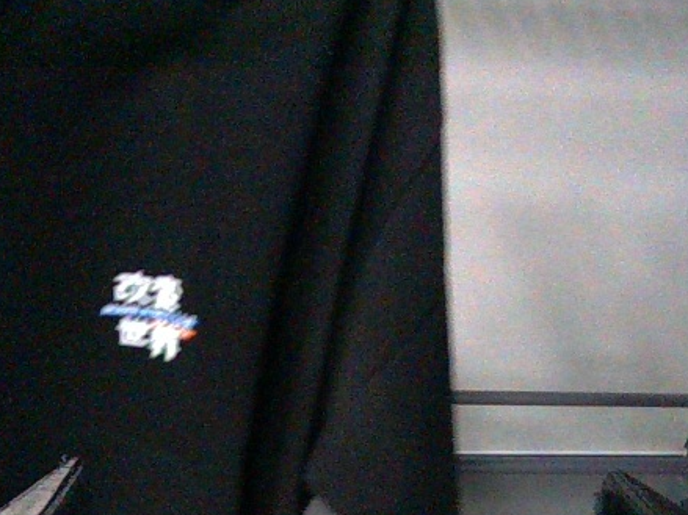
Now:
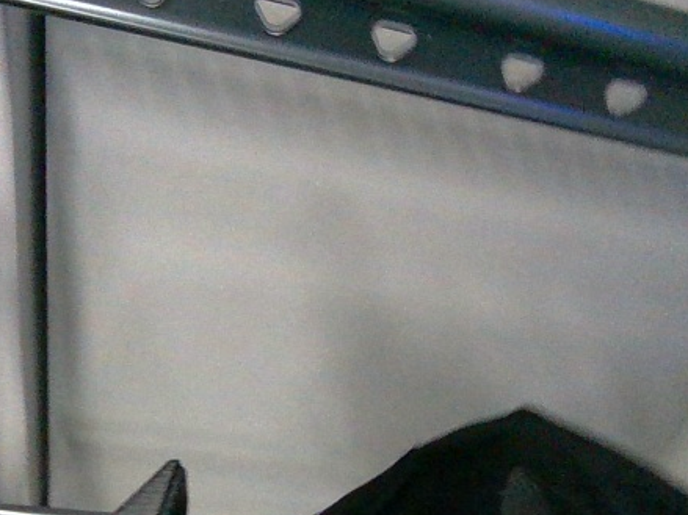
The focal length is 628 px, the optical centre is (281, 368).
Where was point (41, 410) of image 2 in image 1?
hidden
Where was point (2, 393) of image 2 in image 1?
hidden
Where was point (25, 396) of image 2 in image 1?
hidden
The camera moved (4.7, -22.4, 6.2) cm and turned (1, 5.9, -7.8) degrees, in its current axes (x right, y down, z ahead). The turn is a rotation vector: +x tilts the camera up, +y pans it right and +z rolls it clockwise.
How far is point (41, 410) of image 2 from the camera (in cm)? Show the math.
In image 1: hidden, so can't triangulate
Estimated depth ≈ 103.9 cm
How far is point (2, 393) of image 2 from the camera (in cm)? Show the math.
In image 1: hidden, so can't triangulate
Estimated depth ≈ 101.9 cm
